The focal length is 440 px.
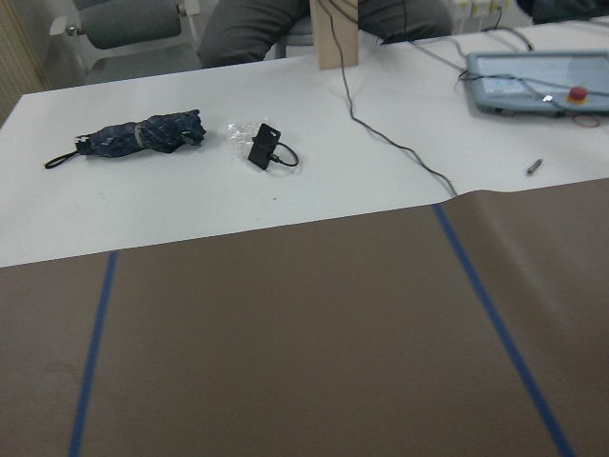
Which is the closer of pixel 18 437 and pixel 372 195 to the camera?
pixel 18 437

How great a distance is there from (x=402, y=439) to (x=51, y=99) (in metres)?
1.087

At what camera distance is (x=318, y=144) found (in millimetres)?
837

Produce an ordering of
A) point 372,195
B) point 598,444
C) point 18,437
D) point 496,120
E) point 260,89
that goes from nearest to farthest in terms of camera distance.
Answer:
1. point 598,444
2. point 18,437
3. point 372,195
4. point 496,120
5. point 260,89

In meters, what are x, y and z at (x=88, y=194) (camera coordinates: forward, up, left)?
(0.789, 0.065, 0.387)

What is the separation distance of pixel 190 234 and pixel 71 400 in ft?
1.061

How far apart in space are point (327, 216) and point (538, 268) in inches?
12.58

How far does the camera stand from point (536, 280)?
0.458m

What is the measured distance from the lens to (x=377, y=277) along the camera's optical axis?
1.575ft

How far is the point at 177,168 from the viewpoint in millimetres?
818

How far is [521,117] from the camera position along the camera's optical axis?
0.841 m

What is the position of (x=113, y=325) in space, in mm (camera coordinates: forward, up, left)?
(468, -100, 202)

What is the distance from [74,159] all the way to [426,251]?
0.714 m

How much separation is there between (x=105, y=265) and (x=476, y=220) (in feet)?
1.455

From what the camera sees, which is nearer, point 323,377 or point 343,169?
point 323,377

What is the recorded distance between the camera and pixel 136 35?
5.958 ft

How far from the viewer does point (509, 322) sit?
0.429 m

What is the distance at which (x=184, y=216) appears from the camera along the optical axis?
72.8cm

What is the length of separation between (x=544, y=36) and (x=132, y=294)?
1.104 m

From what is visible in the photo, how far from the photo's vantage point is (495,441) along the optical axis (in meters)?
0.357

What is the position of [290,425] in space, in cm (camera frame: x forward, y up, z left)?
(38.1, -16.7, 1.2)

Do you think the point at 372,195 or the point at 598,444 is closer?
the point at 598,444

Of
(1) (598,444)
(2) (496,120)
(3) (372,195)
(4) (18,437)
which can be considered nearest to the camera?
(1) (598,444)
